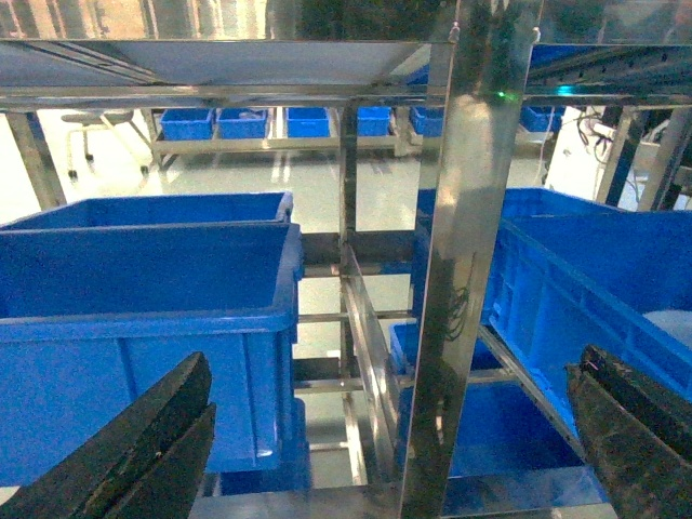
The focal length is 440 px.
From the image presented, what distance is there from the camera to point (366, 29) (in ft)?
0.617

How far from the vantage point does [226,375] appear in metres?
0.378

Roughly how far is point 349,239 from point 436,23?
869 millimetres

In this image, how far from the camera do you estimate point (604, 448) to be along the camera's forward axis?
0.089 metres

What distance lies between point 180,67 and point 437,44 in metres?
0.245

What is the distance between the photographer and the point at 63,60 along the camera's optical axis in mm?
277

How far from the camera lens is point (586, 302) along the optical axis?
425 millimetres

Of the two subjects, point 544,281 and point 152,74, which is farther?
point 544,281

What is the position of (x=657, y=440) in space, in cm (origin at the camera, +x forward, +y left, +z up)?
(7.5, -5.3, -3.0)

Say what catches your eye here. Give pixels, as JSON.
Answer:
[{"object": "steel rack post", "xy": [458, 282]}]

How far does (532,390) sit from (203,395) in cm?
55.6

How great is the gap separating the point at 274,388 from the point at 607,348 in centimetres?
30.6

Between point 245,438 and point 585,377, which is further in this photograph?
point 245,438

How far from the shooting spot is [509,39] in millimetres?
191

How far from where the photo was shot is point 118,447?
69 millimetres

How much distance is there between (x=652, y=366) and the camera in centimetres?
34.1

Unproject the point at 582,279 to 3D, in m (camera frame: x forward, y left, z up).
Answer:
(0.427, -0.223, -0.009)

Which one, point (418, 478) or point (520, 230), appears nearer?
point (418, 478)
